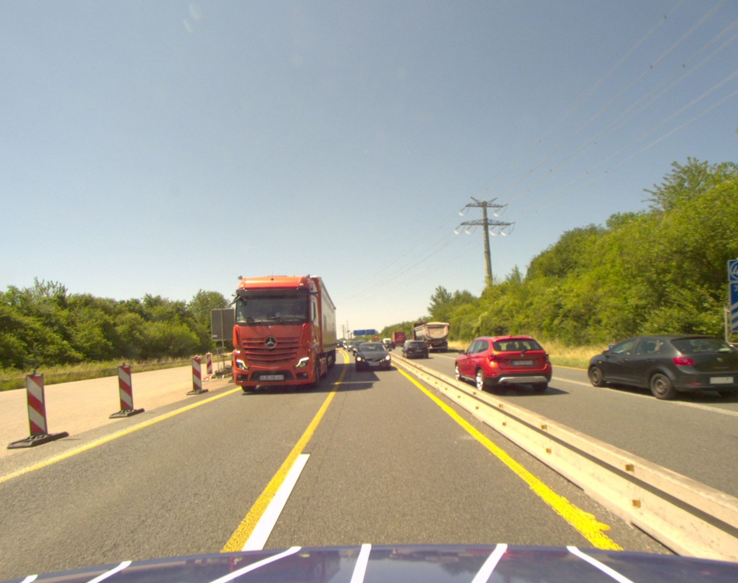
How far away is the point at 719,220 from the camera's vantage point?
15621 mm

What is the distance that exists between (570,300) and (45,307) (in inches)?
1832

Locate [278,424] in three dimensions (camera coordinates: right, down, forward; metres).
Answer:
(-1.86, 2.74, 7.91)

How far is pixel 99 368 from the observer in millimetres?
34863

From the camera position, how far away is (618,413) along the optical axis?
7.99 meters

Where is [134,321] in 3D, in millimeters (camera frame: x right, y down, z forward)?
(-27895, 3791, 47393)

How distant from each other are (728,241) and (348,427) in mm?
17491

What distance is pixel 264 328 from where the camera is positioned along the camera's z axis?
1207 cm

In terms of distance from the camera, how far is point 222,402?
11280 mm

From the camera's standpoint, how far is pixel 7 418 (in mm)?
11269

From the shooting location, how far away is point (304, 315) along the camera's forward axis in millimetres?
12441

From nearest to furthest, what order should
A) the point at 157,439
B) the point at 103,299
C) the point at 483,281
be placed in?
the point at 157,439 → the point at 103,299 → the point at 483,281

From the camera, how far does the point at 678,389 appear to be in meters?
7.98

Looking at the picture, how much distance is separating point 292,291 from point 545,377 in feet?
25.2

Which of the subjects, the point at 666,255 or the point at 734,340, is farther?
the point at 666,255

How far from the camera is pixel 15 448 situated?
6.83 m

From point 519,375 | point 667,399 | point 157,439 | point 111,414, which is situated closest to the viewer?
point 157,439

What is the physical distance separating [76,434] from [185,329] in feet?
183

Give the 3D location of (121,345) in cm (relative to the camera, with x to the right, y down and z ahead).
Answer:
(-2755, 611, 4399)

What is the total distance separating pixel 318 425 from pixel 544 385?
459cm

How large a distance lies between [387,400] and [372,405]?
0.89 metres

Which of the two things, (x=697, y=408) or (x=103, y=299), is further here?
(x=103, y=299)

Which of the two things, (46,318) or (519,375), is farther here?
(46,318)
